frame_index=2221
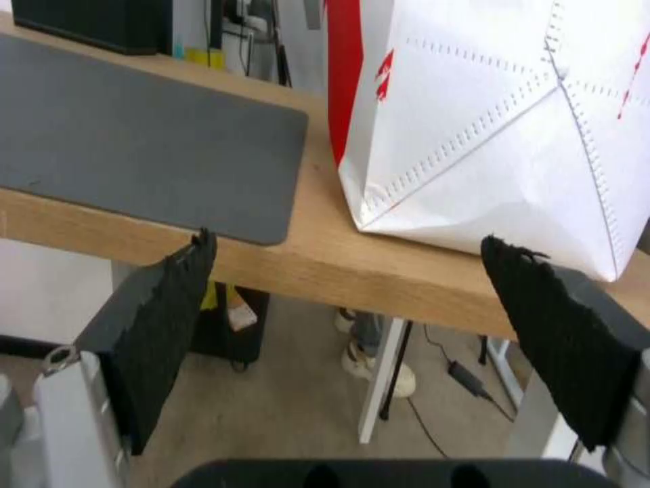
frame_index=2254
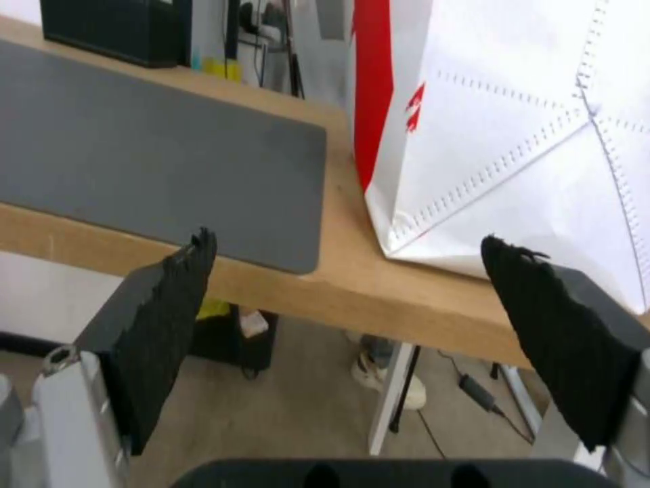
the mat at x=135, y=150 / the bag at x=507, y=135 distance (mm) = 291
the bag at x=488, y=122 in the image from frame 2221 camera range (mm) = 201
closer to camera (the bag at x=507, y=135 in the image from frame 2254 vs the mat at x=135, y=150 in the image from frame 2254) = bag
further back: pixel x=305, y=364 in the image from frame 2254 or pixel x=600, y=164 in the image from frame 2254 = pixel x=305, y=364 in the image from frame 2254
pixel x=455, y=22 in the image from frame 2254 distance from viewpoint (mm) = 194
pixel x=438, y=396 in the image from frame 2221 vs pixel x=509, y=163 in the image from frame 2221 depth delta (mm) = 1091
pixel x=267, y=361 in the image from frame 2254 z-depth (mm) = 1176
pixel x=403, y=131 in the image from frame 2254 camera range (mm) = 214
